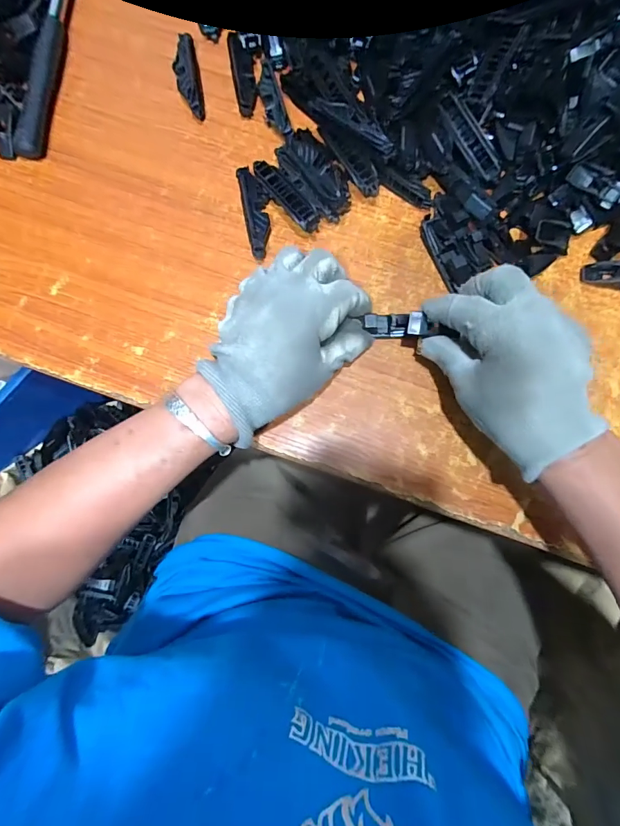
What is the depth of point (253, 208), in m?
0.33
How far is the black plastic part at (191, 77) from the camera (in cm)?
36.1
